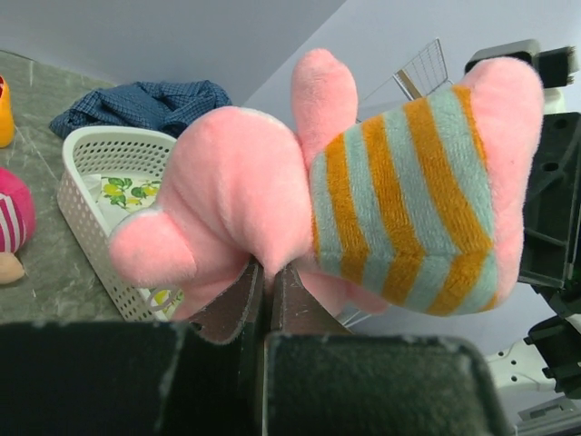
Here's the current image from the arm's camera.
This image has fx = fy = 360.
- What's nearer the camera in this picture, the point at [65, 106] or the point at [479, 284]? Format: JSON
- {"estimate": "point at [479, 284]"}
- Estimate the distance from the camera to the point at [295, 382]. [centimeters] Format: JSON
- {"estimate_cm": 3.1}
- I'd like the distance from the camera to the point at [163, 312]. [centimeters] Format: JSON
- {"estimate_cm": 37.5}
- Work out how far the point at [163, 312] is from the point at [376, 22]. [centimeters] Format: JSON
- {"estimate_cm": 77.5}
